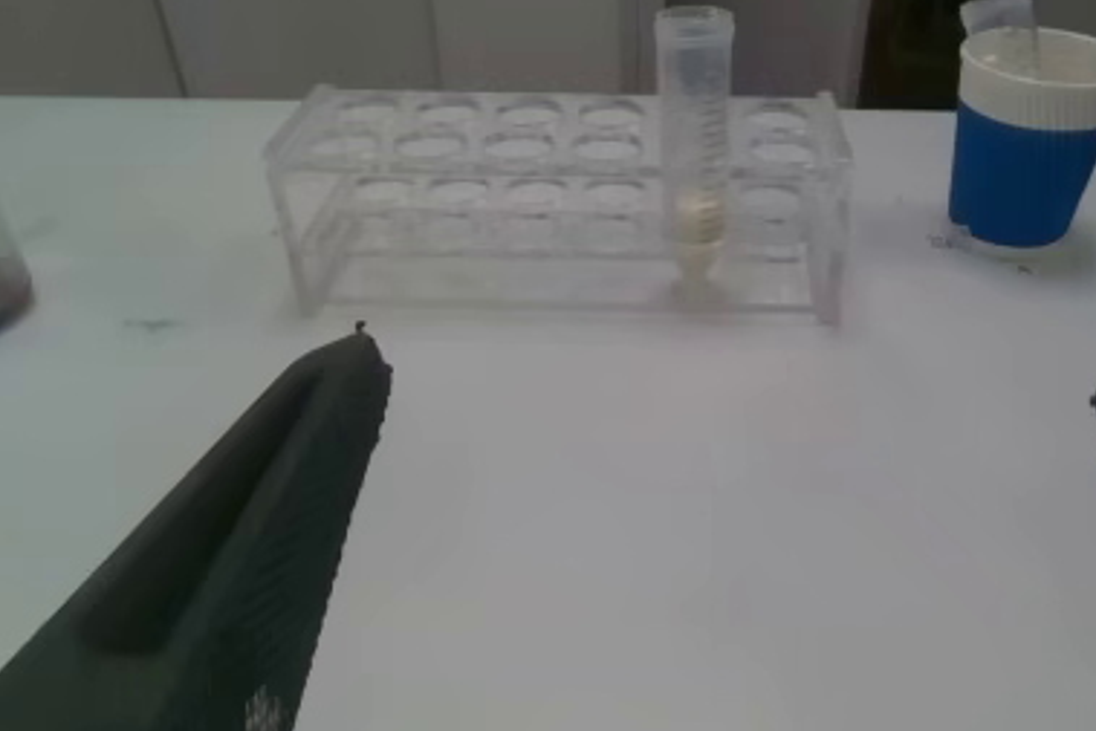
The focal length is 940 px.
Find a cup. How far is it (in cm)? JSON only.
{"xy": [1048, 79], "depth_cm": 43.5}
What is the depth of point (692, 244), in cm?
40.1
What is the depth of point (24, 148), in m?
0.547
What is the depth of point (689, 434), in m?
0.356
